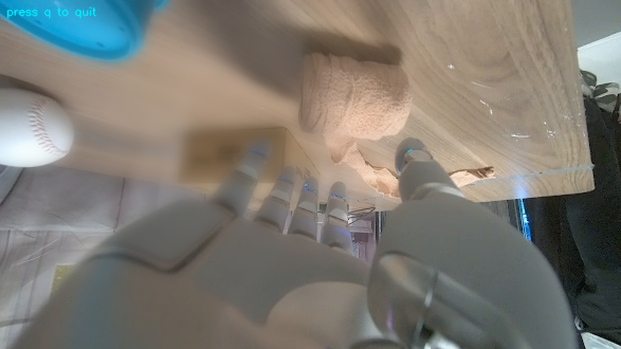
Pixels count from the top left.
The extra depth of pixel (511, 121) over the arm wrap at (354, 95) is 4 inches.
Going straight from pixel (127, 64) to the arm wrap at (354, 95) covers 8 inches.
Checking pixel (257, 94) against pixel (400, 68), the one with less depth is pixel (400, 68).
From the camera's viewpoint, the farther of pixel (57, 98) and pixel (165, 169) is pixel (165, 169).
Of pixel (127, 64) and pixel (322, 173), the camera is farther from pixel (322, 173).
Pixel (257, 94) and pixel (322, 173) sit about 10 inches from each other.
